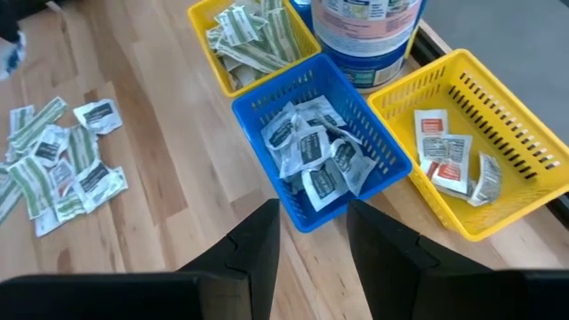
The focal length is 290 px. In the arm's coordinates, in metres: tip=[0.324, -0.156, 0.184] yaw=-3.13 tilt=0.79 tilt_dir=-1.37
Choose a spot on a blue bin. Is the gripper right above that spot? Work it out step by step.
Blue bin: pixel (382, 146)
Where the gripper would land: (334, 255)
Error right in the picture ≈ 0.051 m
Error up in the picture ≈ 0.094 m
Picture right, in the arm's axes = (cos(yaw), sin(yaw)) = (cos(-3.13), sin(-3.13)) = (-1.000, -0.012)
Picture up, in the arm's axes = (-sin(yaw), cos(yaw)) = (0.012, -1.000)
Move = error right × picture right + error up × picture up = 0.051 × (-1.000, -0.012) + 0.094 × (0.012, -1.000) = (-0.050, -0.095) m
New position = tip + move = (0.324, -0.156) + (-0.050, -0.095) = (0.274, -0.251) m
Distance to move = √((-0.050)² + (-0.095)²) = 0.107 m
Lined up (within 0.02 m)? 0.107 ≥ 0.02, so no
